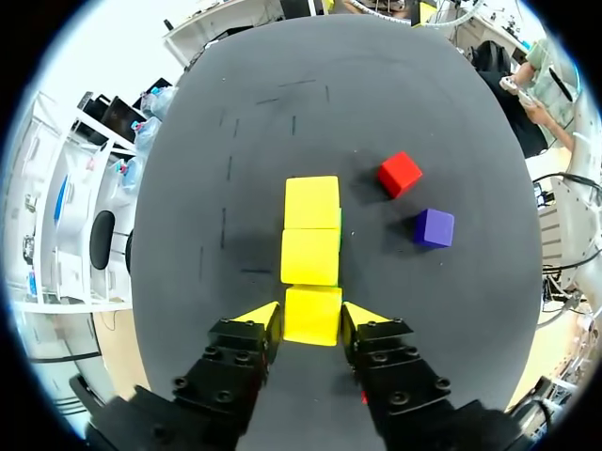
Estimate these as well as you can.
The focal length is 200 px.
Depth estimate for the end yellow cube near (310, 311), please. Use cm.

9.6 centimeters.

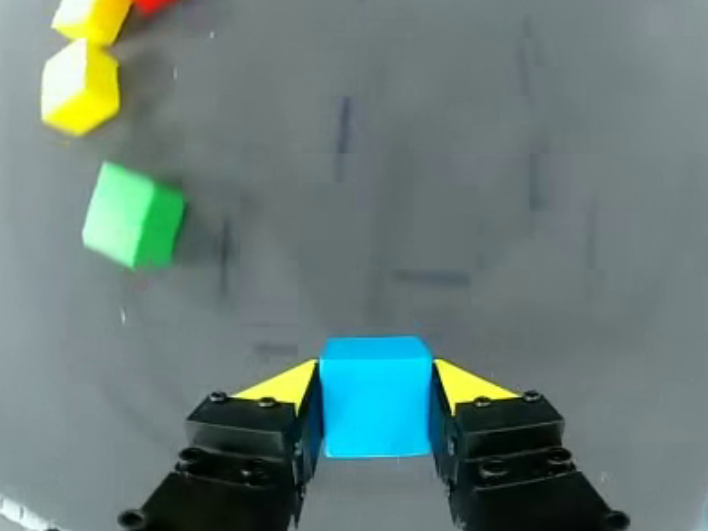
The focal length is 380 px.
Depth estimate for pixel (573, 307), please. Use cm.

15.1 centimeters.

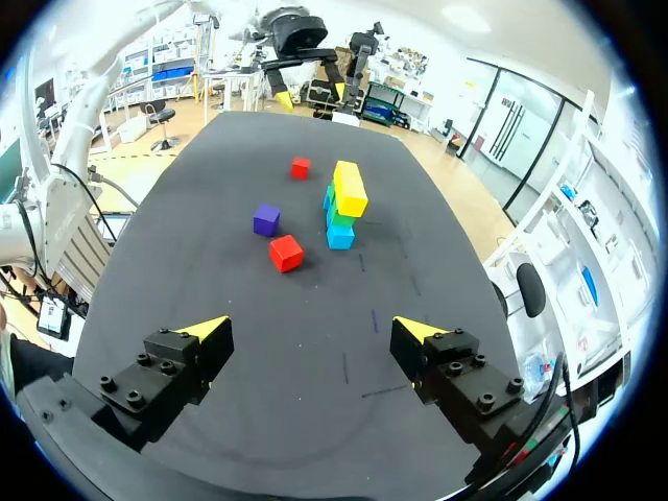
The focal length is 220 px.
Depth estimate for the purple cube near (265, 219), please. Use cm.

28.8 centimeters.

